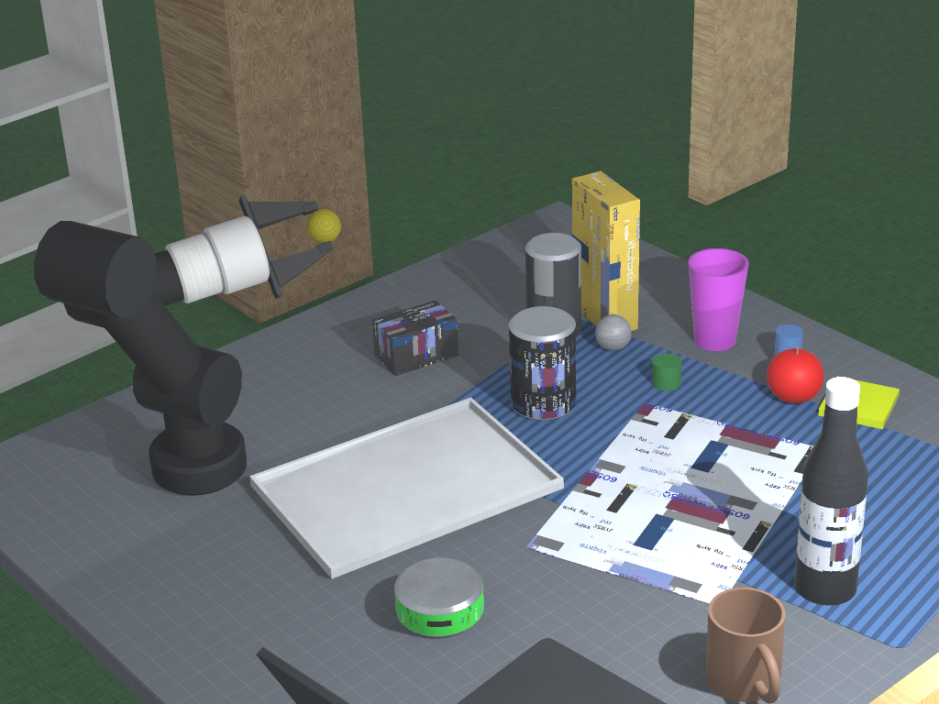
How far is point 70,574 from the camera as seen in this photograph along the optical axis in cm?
179.8

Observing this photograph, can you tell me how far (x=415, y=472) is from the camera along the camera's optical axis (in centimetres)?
192.2

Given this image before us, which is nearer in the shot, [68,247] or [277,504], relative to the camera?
[68,247]

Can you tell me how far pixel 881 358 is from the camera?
6.864 ft

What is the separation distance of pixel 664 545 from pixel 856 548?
8.01 inches

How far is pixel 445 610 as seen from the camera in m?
1.678

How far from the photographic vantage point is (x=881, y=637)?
1.673 meters

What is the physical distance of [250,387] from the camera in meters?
2.087

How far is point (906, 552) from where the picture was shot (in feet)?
5.842

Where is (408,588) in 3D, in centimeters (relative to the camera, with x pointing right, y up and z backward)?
(-5.8, -22.6, -170.4)

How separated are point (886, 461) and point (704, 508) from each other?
0.216 m

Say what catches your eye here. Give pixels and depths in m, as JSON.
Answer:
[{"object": "ball", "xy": [323, 225], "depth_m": 2.051}, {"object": "box", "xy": [607, 247], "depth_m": 2.092}]

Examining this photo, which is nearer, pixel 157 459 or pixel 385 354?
pixel 157 459

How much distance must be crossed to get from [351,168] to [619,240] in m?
1.635

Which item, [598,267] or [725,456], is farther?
[598,267]

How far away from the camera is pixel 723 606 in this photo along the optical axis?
162.5 centimetres

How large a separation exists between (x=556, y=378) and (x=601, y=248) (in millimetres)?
211

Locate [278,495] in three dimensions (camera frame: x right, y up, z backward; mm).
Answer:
(-203, -152, -1895)
